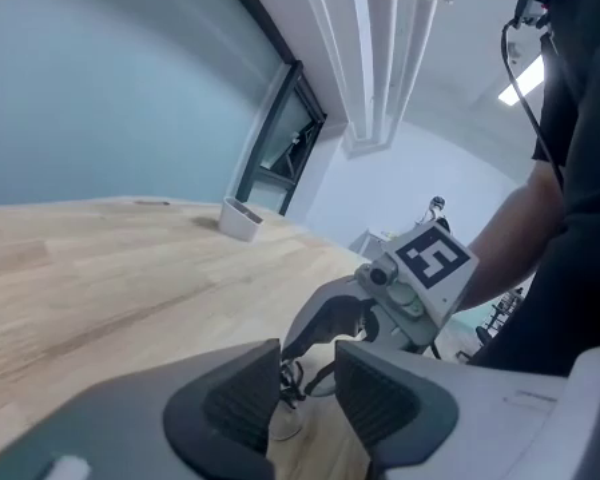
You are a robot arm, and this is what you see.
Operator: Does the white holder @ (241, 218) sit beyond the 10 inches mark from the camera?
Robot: Yes.
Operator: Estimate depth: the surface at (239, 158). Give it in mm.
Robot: About 1471 millimetres.
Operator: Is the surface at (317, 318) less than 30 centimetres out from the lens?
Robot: Yes.
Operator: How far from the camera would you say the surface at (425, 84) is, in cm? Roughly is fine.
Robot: About 255 centimetres.
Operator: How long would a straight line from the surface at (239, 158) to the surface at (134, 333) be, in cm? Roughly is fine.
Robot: About 151 centimetres.
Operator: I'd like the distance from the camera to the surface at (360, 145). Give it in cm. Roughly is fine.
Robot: About 303 centimetres.
